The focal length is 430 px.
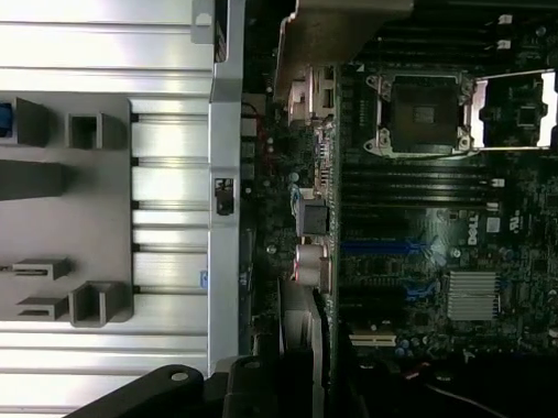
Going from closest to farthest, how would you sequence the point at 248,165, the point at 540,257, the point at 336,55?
the point at 336,55, the point at 248,165, the point at 540,257

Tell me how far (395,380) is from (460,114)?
321mm

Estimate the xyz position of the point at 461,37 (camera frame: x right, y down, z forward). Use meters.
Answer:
(0.156, -0.147, 0.369)

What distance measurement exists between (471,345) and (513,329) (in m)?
0.041

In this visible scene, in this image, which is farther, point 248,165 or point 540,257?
point 540,257

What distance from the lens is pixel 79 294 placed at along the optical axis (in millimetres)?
369

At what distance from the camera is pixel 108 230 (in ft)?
1.297

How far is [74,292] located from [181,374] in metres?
0.303

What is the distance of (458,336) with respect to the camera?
15.52 inches

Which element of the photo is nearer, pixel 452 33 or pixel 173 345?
pixel 452 33

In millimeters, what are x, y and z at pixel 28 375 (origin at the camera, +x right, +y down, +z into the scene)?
(-241, 161, 412)

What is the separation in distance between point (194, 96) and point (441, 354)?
326 mm

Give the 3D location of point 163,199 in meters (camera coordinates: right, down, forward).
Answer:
(-0.106, -0.009, 0.399)

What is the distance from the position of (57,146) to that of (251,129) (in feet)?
0.601

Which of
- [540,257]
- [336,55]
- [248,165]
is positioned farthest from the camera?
[540,257]

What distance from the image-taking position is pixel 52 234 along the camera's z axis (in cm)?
39.5

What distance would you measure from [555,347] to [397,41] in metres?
0.312

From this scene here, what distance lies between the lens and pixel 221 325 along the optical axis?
0.235m

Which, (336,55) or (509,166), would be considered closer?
(336,55)

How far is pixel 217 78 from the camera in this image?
0.239 m

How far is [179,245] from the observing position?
1.320 ft

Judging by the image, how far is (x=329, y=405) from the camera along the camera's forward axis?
0.383ft

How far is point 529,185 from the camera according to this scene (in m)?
0.382
